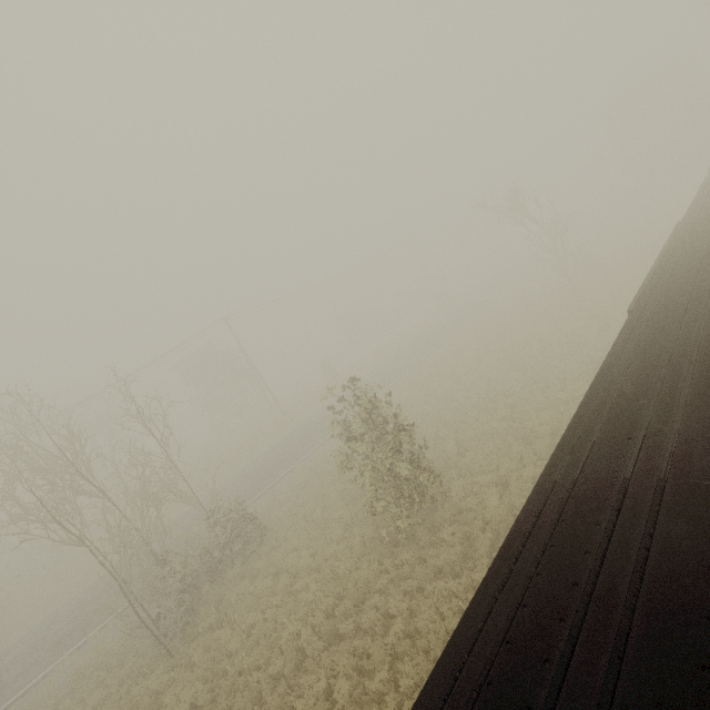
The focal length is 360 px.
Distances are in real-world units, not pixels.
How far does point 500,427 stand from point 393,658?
371 inches

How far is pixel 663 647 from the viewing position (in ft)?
7.54

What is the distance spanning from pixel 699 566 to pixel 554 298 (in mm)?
30191

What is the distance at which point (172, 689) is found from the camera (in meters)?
11.4

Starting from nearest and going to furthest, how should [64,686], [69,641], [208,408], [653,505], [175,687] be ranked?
[653,505]
[175,687]
[64,686]
[69,641]
[208,408]

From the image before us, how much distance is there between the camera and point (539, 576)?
3254 millimetres

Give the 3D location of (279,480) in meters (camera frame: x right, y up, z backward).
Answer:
(-4.87, -8.06, -22.73)

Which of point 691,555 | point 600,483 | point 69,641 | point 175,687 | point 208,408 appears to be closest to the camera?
point 691,555

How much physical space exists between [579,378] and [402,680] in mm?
13753

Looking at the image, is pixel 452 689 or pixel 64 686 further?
pixel 64 686

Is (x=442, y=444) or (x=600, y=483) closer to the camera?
(x=600, y=483)

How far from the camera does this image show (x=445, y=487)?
13445mm

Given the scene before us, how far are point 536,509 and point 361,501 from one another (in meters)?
13.0

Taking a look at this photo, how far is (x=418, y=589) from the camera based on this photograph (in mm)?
10508

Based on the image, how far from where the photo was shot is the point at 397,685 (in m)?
8.48

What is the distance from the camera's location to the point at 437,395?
2222 cm

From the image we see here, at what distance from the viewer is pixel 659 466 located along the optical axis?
3545mm

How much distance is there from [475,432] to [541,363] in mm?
5835

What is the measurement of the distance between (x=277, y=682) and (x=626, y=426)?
11.6 meters

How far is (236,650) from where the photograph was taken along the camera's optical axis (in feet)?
38.6

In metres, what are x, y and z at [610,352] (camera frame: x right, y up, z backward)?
(4.62, 0.05, -6.42)

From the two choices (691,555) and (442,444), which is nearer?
(691,555)

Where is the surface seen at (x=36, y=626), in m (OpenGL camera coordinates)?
(-18.53, -15.76, -20.62)
